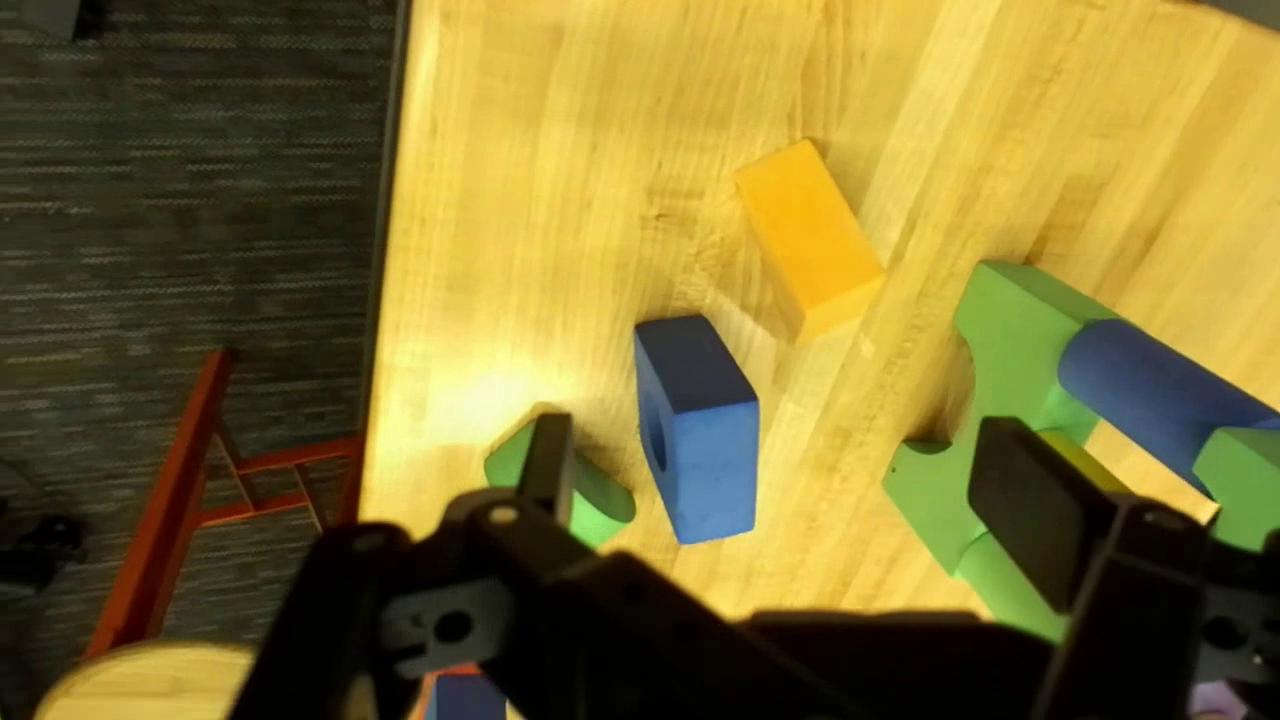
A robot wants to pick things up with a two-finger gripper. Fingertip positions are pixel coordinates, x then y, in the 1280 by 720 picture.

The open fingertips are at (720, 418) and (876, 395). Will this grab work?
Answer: No

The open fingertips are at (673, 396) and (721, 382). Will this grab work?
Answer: No

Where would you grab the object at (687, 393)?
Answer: [[625, 486], [771, 395]]

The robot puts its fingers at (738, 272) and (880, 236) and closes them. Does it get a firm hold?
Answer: Yes

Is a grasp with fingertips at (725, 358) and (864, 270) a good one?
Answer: No

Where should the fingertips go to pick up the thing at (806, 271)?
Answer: [[754, 291], [876, 232]]

